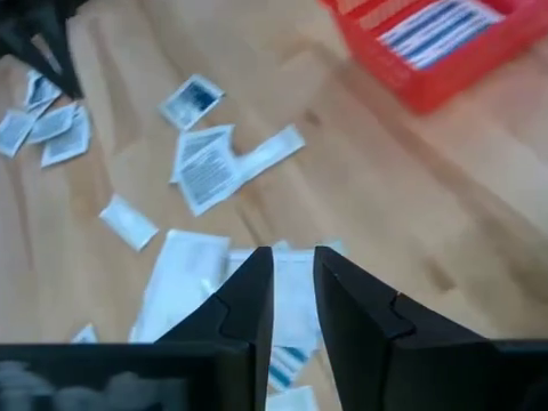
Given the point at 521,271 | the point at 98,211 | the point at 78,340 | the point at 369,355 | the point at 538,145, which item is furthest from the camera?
the point at 98,211

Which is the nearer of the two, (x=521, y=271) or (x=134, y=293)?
(x=521, y=271)

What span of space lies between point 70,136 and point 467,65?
34.6cm

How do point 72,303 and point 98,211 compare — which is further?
point 98,211

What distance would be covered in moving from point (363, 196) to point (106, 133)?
0.819 ft

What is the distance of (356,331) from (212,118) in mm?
269

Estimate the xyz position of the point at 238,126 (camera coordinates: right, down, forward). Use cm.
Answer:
(-3.0, -6.5, 30.5)

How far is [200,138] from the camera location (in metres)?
0.310

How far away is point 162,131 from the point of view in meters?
0.327

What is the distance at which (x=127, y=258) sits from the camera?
27.9 cm

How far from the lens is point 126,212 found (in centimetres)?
29.9

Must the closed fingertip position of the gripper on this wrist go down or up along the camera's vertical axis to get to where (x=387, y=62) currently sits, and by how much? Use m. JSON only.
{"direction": "up", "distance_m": 0.110}

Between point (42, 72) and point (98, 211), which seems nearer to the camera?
point (42, 72)

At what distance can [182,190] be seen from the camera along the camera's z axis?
0.957ft

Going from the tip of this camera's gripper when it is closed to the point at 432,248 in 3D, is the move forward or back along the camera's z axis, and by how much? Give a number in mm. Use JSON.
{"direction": "forward", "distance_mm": 110}

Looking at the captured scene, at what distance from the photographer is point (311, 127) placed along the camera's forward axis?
283mm

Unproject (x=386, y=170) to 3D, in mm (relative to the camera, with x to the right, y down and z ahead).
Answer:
(75, -23, 250)

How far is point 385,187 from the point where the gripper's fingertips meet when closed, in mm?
153

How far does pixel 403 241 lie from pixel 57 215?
28.4 cm

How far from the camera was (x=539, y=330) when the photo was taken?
18.7 centimetres

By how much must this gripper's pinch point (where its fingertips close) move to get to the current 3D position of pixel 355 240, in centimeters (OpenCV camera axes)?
(4.3, 0.3, 12.6)

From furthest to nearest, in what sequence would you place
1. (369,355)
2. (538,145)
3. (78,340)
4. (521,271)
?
(78,340) → (538,145) → (521,271) → (369,355)

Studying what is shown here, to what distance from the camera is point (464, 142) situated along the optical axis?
0.796ft

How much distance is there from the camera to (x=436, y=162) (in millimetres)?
242

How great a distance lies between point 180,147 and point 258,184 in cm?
8.3

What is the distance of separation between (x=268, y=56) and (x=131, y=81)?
0.146m

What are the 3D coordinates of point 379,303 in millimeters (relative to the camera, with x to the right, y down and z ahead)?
(21, 19, 74)
